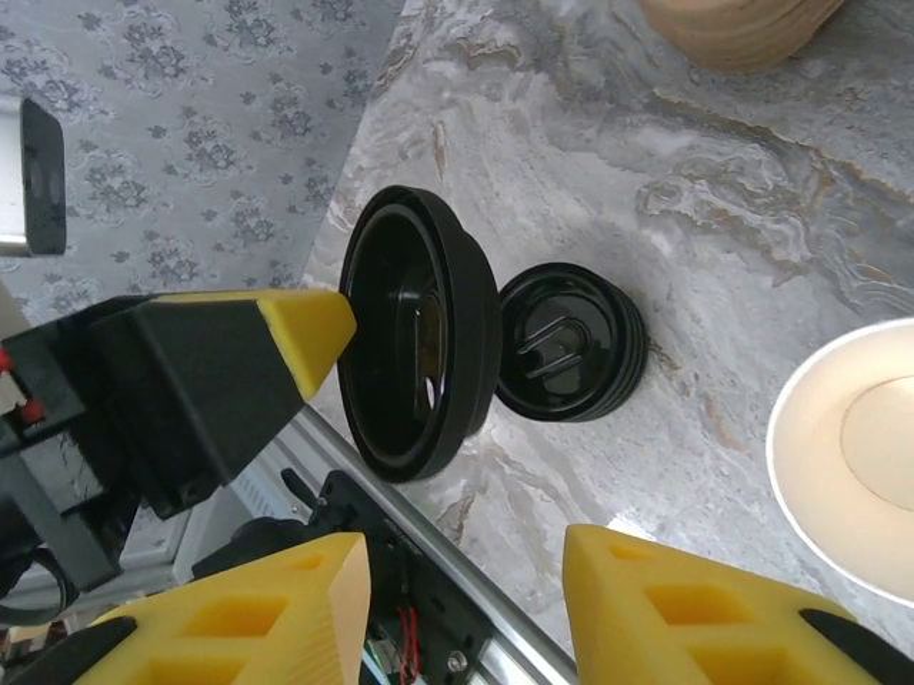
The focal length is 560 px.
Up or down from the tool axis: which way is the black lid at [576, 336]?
Move down.

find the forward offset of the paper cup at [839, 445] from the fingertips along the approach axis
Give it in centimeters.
Looks like 14.8 cm.

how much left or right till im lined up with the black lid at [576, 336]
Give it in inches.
Approximately 2.6 in to the right.

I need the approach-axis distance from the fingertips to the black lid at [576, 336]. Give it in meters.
About 0.223 m along the axis.

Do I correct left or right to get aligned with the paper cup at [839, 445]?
Right, I think.

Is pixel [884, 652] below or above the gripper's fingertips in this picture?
Pixel [884, 652] appears below the gripper's fingertips in the picture.

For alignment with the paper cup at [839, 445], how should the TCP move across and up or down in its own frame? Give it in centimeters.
Go 18.1 cm to the right and 8.5 cm down.

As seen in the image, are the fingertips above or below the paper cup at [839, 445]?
The fingertips appear below the paper cup at [839, 445] in the image.

